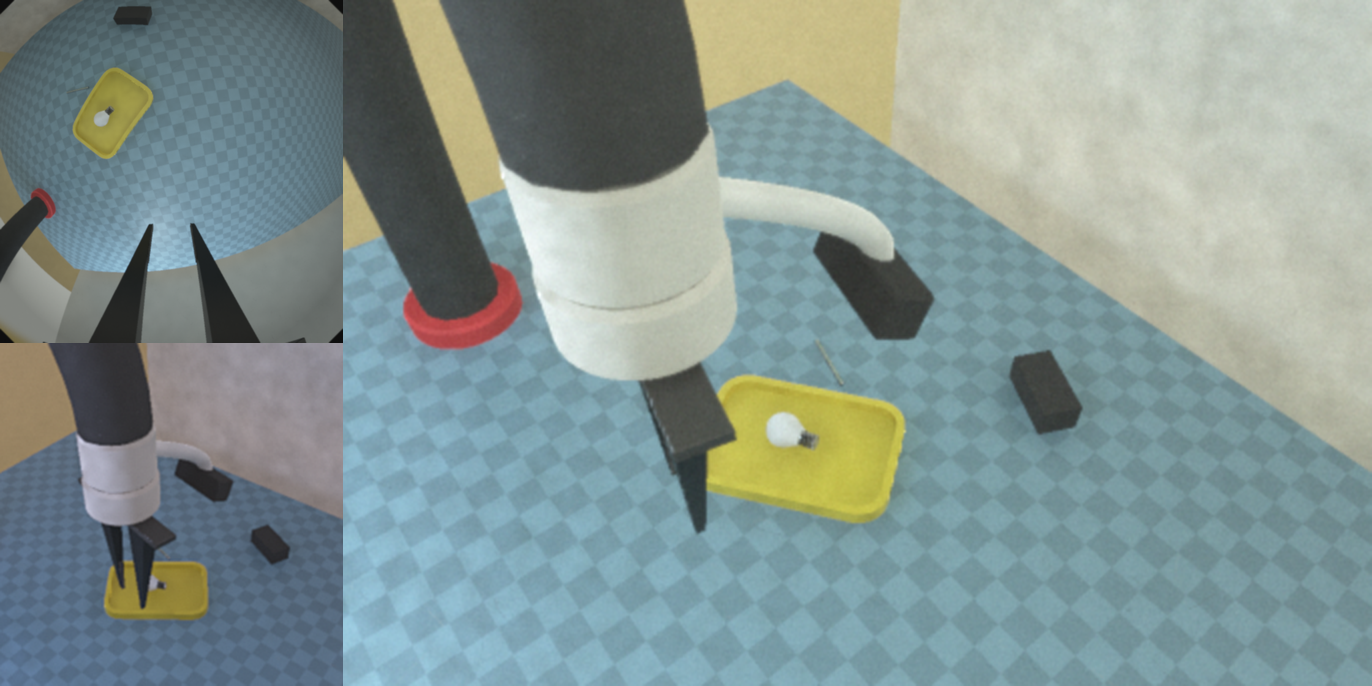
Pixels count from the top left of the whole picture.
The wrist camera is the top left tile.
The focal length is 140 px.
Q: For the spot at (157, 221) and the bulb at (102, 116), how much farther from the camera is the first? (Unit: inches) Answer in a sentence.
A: Behind the bulb at (102, 116), at a greater camera distance, sits the spot at (157, 221), by 4 inches.
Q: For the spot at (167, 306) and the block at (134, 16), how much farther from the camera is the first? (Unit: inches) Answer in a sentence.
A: Behind the block at (134, 16), at a greater camera distance, sits the spot at (167, 306), by 7 inches.
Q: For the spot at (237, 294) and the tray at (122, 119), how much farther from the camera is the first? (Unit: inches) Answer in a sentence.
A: Behind the tray at (122, 119), at a greater camera distance, sits the spot at (237, 294), by 2 inches.
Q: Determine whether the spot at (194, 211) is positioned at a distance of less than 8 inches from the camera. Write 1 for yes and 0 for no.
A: 0
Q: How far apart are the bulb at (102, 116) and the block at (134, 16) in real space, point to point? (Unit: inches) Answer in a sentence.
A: The estimated distance from the block at (134, 16) to the bulb at (102, 116) is 7 inches.
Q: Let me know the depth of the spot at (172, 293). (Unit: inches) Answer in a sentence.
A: The spot at (172, 293) has a depth from the camera of 14 inches.
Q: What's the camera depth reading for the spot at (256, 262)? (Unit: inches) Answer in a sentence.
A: The spot at (256, 262) sits 14 inches from the camera.
